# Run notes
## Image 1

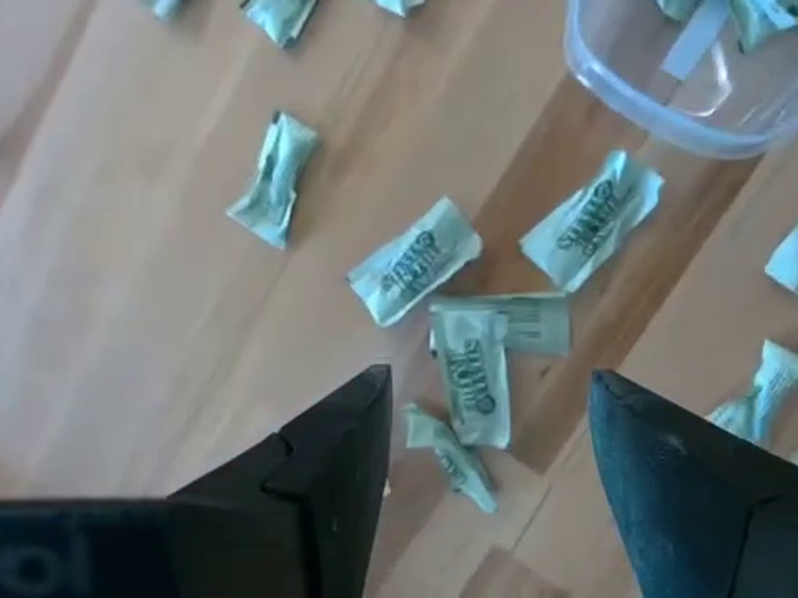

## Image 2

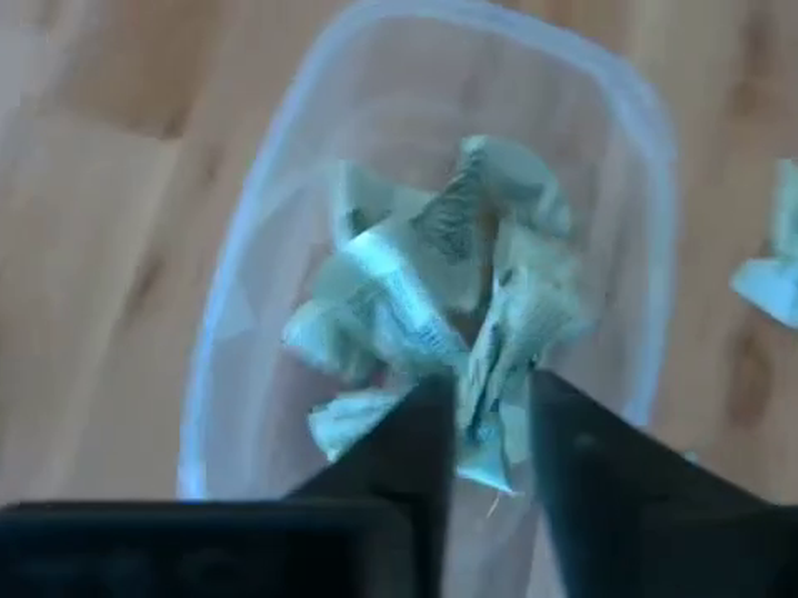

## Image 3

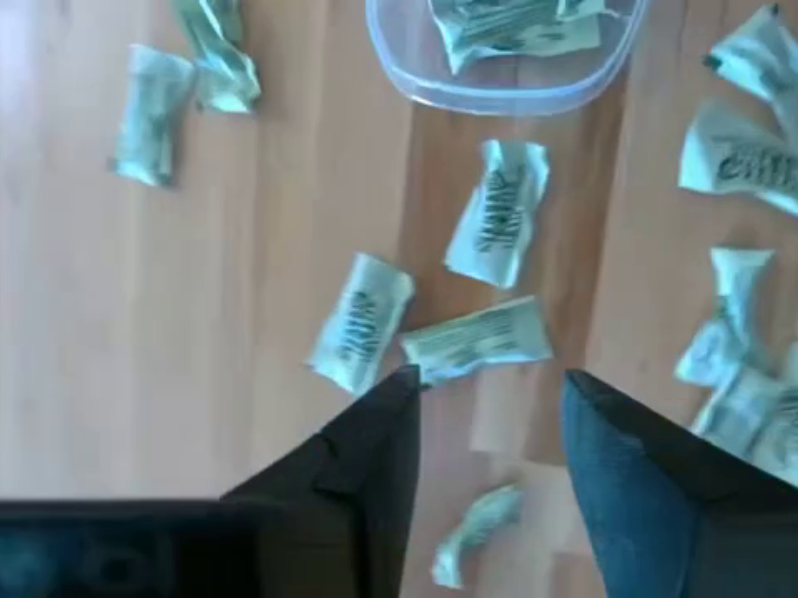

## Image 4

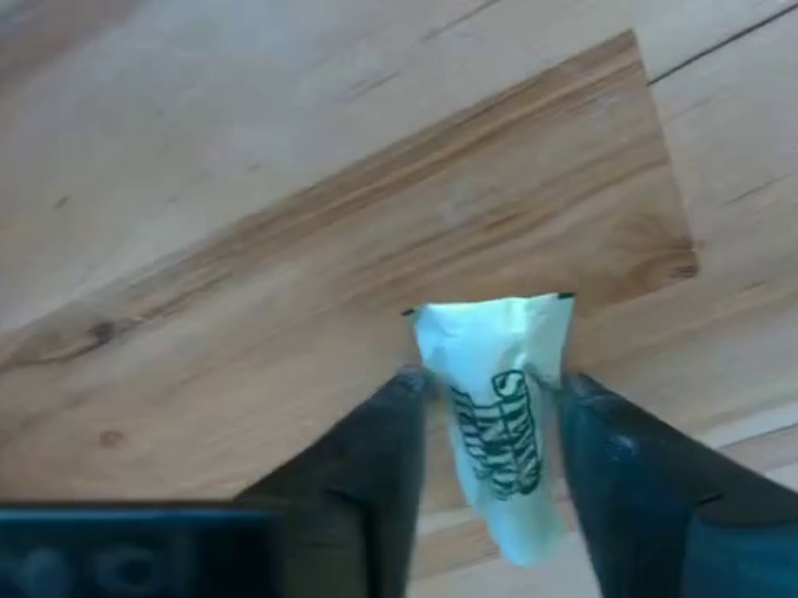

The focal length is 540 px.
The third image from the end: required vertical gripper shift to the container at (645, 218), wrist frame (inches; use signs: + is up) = 0.8
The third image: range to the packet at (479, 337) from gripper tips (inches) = 4.9
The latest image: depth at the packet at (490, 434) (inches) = 3.8
